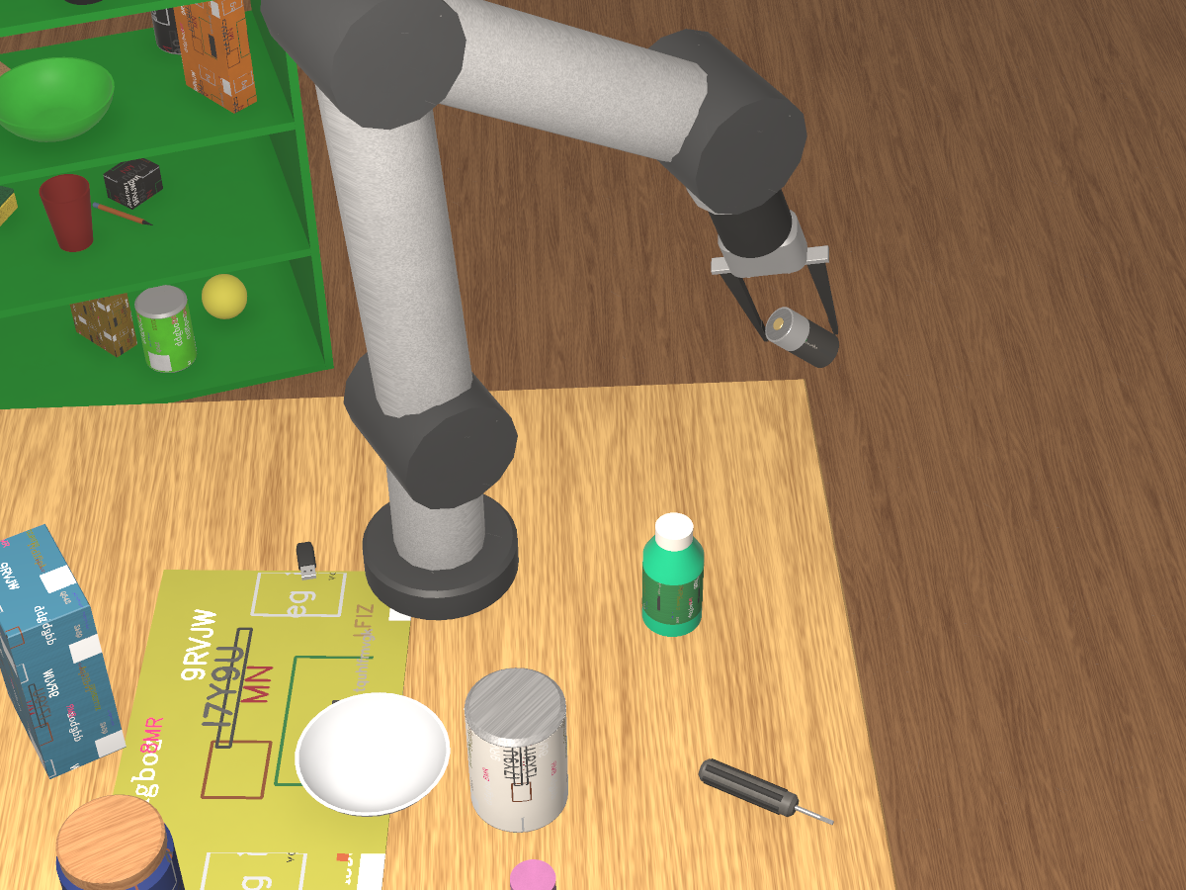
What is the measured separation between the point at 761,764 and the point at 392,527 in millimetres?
362

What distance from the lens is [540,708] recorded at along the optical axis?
1524 mm

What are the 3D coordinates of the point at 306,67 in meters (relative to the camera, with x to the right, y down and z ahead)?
(-0.187, -0.247, 1.379)

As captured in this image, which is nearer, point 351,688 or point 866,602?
point 351,688

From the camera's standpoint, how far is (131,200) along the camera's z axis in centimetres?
296.9

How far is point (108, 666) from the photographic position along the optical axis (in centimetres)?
170.1

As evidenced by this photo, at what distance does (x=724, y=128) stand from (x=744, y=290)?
290 mm

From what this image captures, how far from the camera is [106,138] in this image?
2743 mm

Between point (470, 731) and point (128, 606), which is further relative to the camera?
point (128, 606)

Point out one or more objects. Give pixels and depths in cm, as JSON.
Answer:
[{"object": "battery", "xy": [802, 337], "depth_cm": 182.8}, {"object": "box", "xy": [53, 656], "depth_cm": 153.6}]

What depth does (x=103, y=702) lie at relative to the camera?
1.59 meters

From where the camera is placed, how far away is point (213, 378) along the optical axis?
303.6cm

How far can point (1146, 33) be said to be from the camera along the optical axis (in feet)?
12.13

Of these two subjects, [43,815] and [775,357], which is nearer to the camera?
[43,815]

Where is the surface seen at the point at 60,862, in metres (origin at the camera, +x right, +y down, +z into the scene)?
(-0.349, 0.274, 1.383)

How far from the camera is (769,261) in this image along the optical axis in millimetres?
1709

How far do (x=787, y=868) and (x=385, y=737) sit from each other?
327 mm

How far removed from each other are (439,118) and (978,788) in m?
1.57
